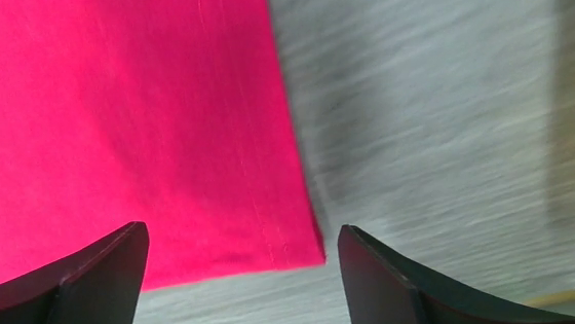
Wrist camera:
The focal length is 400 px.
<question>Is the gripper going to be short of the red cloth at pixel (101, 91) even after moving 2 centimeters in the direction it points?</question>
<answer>yes</answer>
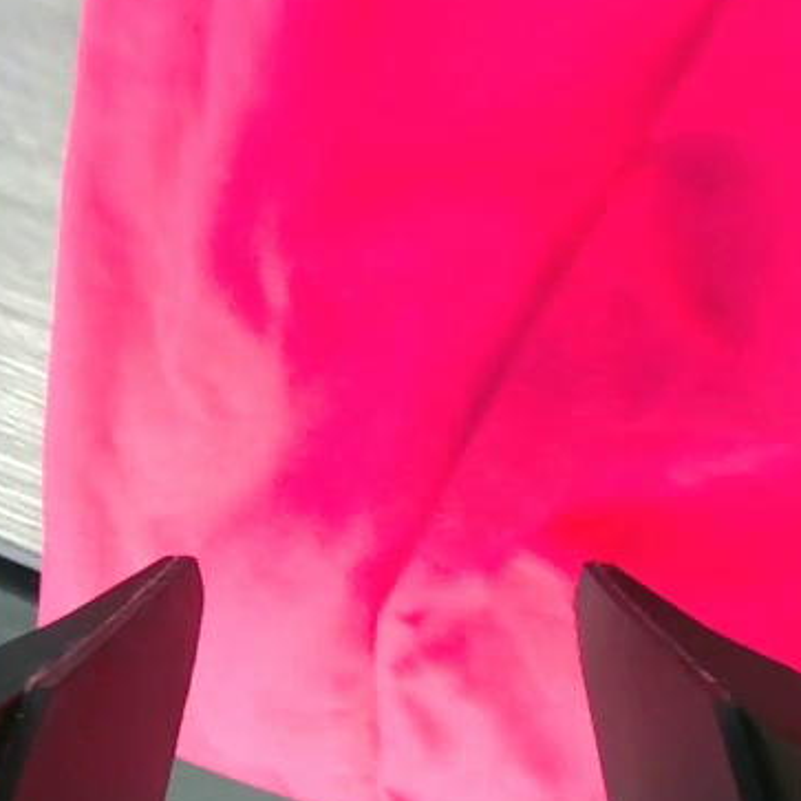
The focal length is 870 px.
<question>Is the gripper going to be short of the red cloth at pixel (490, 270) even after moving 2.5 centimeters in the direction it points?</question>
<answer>yes</answer>
